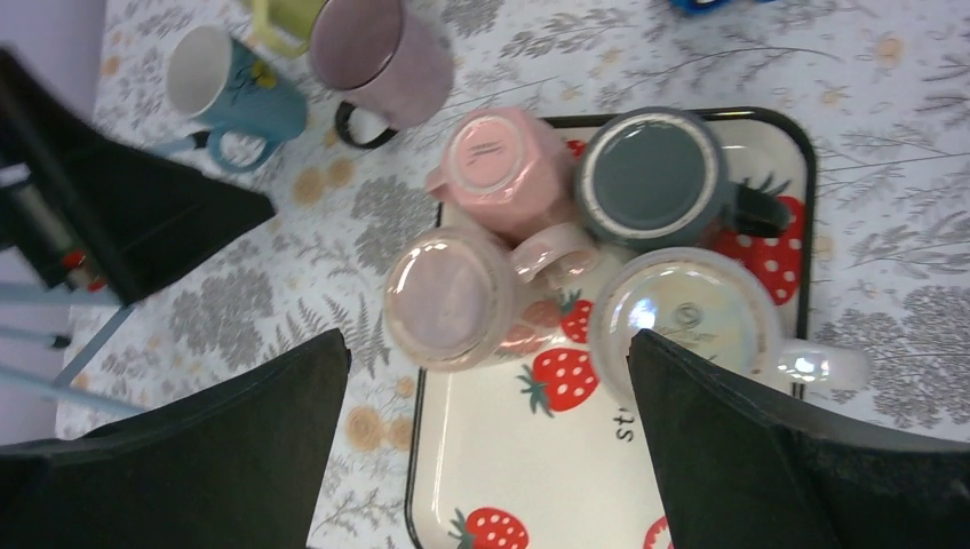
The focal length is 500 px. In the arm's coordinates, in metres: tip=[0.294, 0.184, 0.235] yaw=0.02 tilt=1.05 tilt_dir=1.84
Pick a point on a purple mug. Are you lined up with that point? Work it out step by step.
Purple mug: at (379, 56)
Spot straight below the gripper: (616, 341)
Offset right in the image ≈ -0.153 m
Offset up in the image ≈ 0.211 m
Image right, in the arm's axes = (cos(yaw), sin(yaw)) = (cos(0.02), sin(0.02)) = (1.000, 0.020)
Image up, in the arm's axes = (-sin(yaw), cos(yaw)) = (-0.020, 1.000)
Move = offset right × image right + offset up × image up = -0.153 × (1.000, 0.020) + 0.211 × (-0.020, 1.000) = (-0.157, 0.208) m
Goal = tip + move = (0.294, 0.184) + (-0.157, 0.208) = (0.137, 0.392) m
Distance to move = √((-0.157)² + 0.208²) = 0.261 m
Lined up (within 0.02 m)? 0.261 ≥ 0.02, so no
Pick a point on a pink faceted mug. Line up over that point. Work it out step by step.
Pink faceted mug: at (503, 174)
Spot straight below the gripper: (616, 341)
Offset right in the image ≈ -0.041 m
Offset up in the image ≈ 0.094 m
Image right, in the arm's axes = (cos(yaw), sin(yaw)) = (cos(0.02), sin(0.02)) = (1.000, 0.020)
Image up, in the arm's axes = (-sin(yaw), cos(yaw)) = (-0.020, 1.000)
Move = offset right × image right + offset up × image up = -0.041 × (1.000, 0.020) + 0.094 × (-0.020, 1.000) = (-0.043, 0.093) m
Goal = tip + move = (0.294, 0.184) + (-0.043, 0.093) = (0.251, 0.277) m
Distance to move = √((-0.043)² + 0.093²) = 0.102 m
Lined up before the move (within 0.02 m)? 0.102 ≥ 0.02, so no
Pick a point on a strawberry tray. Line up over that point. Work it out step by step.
Strawberry tray: at (530, 471)
Spot straight below the gripper: (616, 341)
Offset right in the image ≈ -0.067 m
Offset up in the image ≈ -0.098 m
Image right, in the arm's axes = (cos(yaw), sin(yaw)) = (cos(0.02), sin(0.02)) = (1.000, 0.020)
Image up, in the arm's axes = (-sin(yaw), cos(yaw)) = (-0.020, 1.000)
Move = offset right × image right + offset up × image up = -0.067 × (1.000, 0.020) + (-0.098) × (-0.020, 1.000) = (-0.065, -0.099) m
Goal = tip + move = (0.294, 0.184) + (-0.065, -0.099) = (0.229, 0.085) m
Distance to move = √((-0.065)² + (-0.099)²) = 0.118 m
Lined up before the move (within 0.02 m)? 0.118 ≥ 0.02, so no
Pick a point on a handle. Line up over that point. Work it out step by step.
Handle: at (341, 119)
Spot straight below the gripper: (616, 341)
Offset right in the image ≈ -0.188 m
Offset up in the image ≈ 0.169 m
Image right, in the arm's axes = (cos(yaw), sin(yaw)) = (cos(0.02), sin(0.02)) = (1.000, 0.020)
Image up, in the arm's axes = (-sin(yaw), cos(yaw)) = (-0.020, 1.000)
Move = offset right × image right + offset up × image up = -0.188 × (1.000, 0.020) + 0.169 × (-0.020, 1.000) = (-0.191, 0.165) m
Goal = tip + move = (0.294, 0.184) + (-0.191, 0.165) = (0.103, 0.349) m
Distance to move = √((-0.191)² + 0.165²) = 0.252 m
Lined up before the move (within 0.02 m)? 0.252 ≥ 0.02, so no
